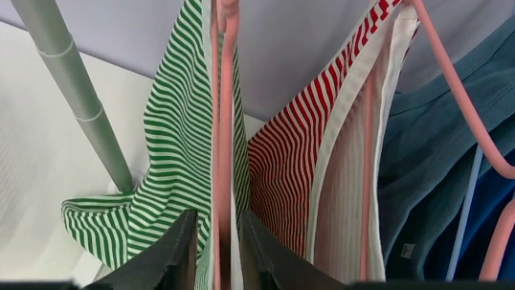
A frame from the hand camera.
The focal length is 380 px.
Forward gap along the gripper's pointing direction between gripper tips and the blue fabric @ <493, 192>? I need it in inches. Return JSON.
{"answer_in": 2.3}
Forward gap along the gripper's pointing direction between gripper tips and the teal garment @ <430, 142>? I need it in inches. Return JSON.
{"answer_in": 4.7}
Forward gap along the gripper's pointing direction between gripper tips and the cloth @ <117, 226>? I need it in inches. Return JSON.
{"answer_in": 6.4}
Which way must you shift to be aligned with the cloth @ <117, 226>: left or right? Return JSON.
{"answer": "left"}
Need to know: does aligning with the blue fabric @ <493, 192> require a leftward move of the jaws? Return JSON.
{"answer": false}
